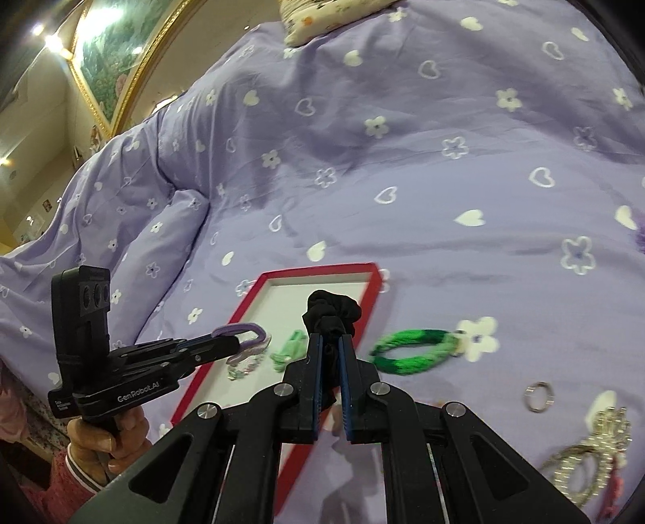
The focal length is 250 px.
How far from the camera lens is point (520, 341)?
0.15 meters

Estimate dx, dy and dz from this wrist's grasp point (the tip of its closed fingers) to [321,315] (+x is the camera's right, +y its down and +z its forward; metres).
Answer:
(-0.005, -0.014, 0.016)

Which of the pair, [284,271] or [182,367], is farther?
[284,271]

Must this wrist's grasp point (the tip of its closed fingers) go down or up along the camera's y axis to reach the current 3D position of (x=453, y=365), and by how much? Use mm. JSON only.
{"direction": "down", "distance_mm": 38}

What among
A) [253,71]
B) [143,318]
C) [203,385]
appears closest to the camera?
[203,385]

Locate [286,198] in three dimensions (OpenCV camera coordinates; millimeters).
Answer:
(-86, -161, 486)

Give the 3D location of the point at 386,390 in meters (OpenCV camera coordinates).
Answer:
(0.019, 0.038, 0.075)

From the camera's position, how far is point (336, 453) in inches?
6.68

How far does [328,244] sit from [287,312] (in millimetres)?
130

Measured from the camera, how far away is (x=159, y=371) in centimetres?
12.6

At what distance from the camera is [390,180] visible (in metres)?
0.37

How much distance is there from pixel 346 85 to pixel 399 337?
17.00 inches

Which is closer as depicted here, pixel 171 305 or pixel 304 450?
pixel 304 450

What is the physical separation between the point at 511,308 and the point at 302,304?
25.6 centimetres

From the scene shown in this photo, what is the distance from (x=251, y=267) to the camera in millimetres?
464

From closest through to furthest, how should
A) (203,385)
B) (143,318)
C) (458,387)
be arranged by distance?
(458,387) → (203,385) → (143,318)

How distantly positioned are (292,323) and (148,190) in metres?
0.85

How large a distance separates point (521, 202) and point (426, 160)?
173 mm

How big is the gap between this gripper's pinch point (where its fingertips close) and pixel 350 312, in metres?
0.03

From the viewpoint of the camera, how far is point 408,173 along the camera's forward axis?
35.7 cm

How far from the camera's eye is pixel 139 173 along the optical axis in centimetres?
68.0

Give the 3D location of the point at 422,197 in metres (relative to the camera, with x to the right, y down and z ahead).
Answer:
(0.133, -0.111, 0.319)

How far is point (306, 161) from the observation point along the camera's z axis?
46.0 cm

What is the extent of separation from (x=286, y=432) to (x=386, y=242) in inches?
11.29

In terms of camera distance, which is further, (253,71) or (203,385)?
(253,71)

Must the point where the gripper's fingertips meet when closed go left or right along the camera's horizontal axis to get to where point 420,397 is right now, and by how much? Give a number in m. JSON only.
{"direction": "right", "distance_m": 0.074}

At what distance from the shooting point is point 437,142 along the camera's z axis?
335 mm
